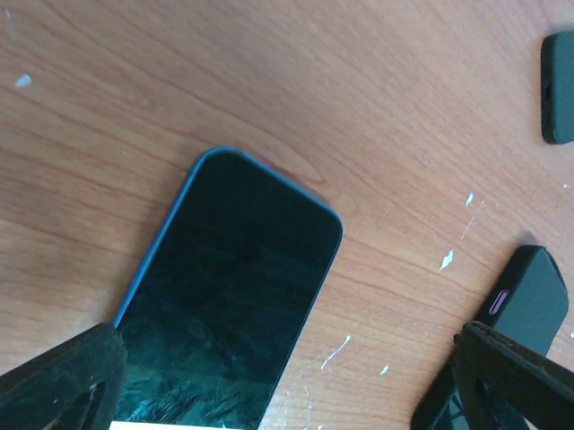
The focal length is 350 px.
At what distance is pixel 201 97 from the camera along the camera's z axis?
0.124m

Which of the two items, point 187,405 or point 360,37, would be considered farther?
point 360,37

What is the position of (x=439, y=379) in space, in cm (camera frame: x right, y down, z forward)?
(9.3, 9.7, 20.7)

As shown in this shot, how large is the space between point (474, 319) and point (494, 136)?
0.375 feet

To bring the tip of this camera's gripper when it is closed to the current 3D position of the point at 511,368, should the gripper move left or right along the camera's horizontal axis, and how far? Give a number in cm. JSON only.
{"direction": "right", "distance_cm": 4.5}

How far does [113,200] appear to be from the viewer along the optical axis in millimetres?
114

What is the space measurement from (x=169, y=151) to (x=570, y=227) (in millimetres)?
303

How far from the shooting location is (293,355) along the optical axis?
0.156m

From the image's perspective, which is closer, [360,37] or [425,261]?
[360,37]

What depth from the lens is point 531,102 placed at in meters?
0.224

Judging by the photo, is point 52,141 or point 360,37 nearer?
point 52,141

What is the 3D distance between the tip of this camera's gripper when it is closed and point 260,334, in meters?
0.047

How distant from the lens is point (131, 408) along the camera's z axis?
11.9cm

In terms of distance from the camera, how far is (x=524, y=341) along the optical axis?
0.755ft

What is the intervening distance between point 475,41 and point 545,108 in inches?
3.15

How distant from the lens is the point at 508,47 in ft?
0.674

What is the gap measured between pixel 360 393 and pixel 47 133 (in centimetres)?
17.7

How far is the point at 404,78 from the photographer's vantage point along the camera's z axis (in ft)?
0.554

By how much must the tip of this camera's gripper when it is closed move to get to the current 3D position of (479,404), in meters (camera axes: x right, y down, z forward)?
(0.045, 0.010, -0.013)

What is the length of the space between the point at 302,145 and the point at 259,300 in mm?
65

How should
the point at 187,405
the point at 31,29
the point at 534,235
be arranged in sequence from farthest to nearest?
the point at 534,235, the point at 187,405, the point at 31,29

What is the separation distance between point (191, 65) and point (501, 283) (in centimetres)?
22.2

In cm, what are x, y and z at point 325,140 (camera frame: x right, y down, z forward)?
(1.8, -3.3, 15.1)

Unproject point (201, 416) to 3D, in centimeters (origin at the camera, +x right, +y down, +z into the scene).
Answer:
(-3.1, 7.6, 13.2)

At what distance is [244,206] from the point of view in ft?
0.428

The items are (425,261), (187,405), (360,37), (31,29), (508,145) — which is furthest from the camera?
(508,145)

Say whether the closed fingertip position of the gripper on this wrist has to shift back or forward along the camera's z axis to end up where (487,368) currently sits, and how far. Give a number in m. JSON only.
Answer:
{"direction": "back", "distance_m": 0.017}
